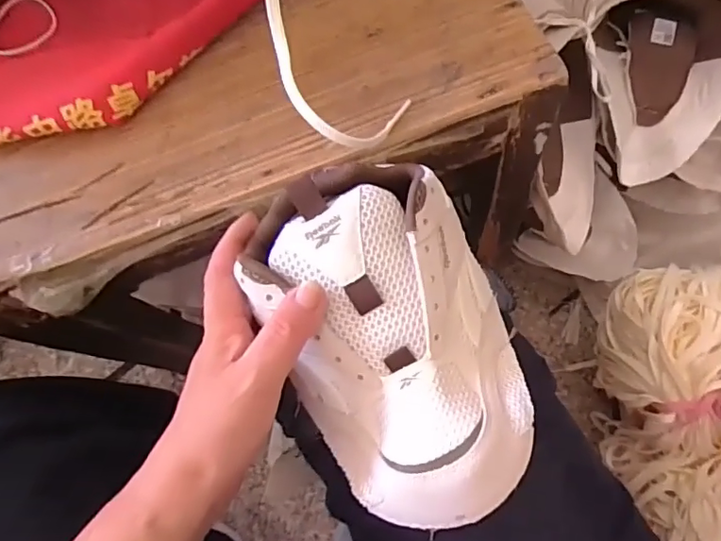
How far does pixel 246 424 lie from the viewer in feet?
0.925

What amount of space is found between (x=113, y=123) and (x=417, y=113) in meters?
0.196

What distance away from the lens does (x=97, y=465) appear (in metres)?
0.413

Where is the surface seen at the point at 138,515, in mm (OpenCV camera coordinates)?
(-102, 116, 275)

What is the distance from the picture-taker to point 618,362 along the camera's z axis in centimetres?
57.0

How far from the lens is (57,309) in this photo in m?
0.380

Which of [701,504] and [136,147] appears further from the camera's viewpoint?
[701,504]

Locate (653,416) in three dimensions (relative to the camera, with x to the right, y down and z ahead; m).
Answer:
(0.305, 0.153, 0.522)

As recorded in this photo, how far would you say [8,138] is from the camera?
37.4cm

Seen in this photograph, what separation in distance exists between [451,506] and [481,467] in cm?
2.5

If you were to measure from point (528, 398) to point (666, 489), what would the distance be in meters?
0.350

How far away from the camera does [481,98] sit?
1.143ft

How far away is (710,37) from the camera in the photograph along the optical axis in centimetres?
52.8

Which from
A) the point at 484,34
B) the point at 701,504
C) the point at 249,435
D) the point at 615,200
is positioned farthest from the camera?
the point at 615,200

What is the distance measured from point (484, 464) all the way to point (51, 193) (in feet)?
1.018

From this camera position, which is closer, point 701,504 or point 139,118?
point 139,118

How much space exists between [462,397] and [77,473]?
0.274 metres

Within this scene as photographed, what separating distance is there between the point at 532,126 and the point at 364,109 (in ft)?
0.439

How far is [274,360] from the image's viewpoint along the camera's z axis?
0.284 m

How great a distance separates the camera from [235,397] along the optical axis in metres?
0.283

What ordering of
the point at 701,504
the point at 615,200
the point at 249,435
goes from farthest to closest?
1. the point at 615,200
2. the point at 701,504
3. the point at 249,435

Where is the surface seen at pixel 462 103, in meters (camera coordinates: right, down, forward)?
(0.069, -0.112, 0.350)

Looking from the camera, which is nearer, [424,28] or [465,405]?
[465,405]
